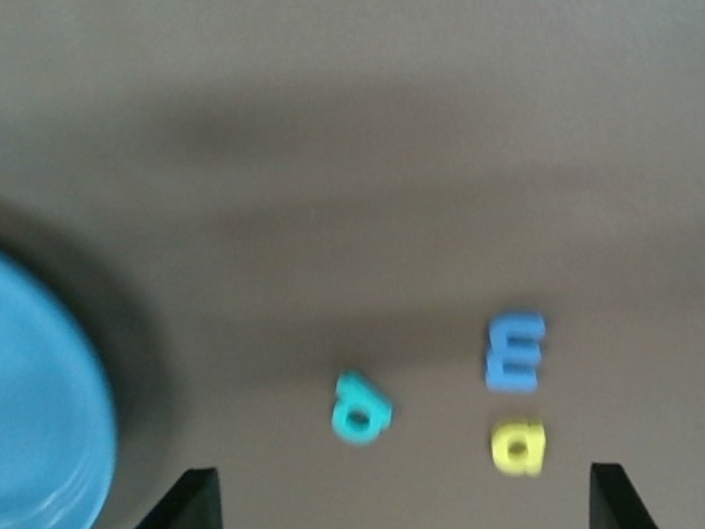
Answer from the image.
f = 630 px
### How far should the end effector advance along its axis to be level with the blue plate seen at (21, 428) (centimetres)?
Around 12.1 cm forward.

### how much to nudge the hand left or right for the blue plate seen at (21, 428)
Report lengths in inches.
Approximately 7.4 in left.

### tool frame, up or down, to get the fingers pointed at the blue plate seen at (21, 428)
Move the gripper down.

